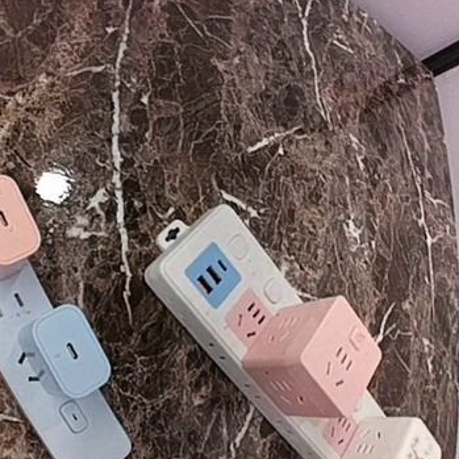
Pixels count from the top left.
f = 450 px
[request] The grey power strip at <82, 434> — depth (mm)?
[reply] 234 mm
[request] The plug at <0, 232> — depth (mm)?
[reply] 191 mm
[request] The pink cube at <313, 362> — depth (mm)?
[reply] 259 mm
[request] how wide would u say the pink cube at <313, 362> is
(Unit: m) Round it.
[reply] 0.08 m
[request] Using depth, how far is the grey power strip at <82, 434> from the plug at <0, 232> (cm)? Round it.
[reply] 12 cm
